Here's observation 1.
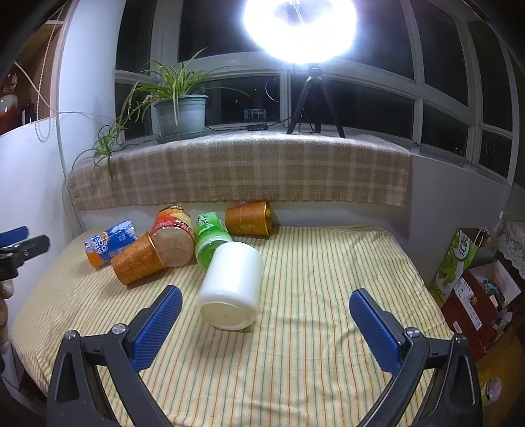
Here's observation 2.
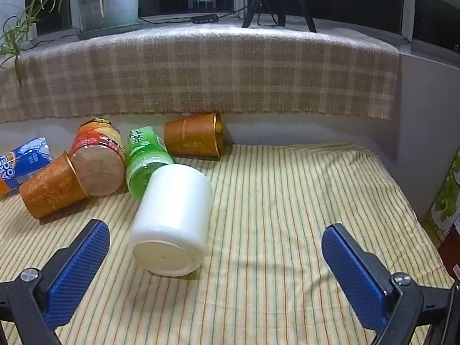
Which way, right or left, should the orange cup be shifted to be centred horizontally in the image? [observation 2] right
